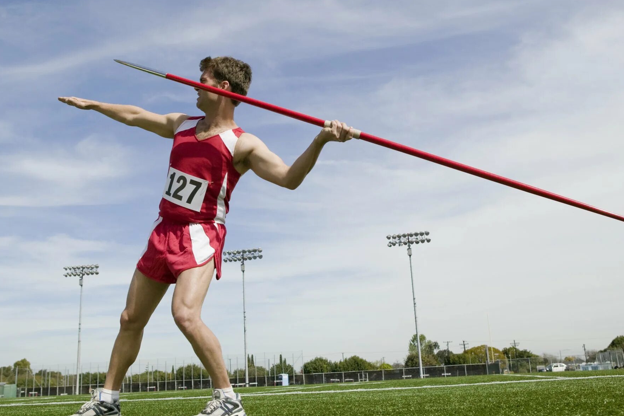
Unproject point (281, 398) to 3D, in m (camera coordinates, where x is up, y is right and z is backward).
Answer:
(-2.50, -0.41, -6.99)

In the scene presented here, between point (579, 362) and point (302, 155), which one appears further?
point (579, 362)

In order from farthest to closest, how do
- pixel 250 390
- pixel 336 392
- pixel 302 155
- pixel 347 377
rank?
pixel 347 377, pixel 250 390, pixel 336 392, pixel 302 155

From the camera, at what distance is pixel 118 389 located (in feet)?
12.3

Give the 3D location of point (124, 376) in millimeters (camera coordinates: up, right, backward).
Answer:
(-1247, -1394, -3917)

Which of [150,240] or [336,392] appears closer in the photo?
[150,240]

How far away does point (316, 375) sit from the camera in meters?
53.8

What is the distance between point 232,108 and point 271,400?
154 inches

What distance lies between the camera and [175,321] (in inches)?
135

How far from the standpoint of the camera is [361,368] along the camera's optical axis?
65605 mm

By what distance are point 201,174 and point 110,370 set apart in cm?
154

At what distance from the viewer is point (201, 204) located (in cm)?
373

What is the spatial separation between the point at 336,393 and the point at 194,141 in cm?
477

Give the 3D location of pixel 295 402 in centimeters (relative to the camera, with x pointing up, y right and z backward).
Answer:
(-210, -18, -576)

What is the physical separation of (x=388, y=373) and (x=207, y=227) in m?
49.3

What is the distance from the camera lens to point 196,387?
165 feet

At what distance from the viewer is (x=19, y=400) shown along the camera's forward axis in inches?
666

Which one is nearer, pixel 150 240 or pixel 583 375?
pixel 150 240

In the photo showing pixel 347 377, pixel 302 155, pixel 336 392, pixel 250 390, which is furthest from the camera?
pixel 347 377

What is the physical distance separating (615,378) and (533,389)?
3193mm

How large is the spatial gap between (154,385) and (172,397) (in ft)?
146

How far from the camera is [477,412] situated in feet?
10.6

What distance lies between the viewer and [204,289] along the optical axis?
3594 millimetres
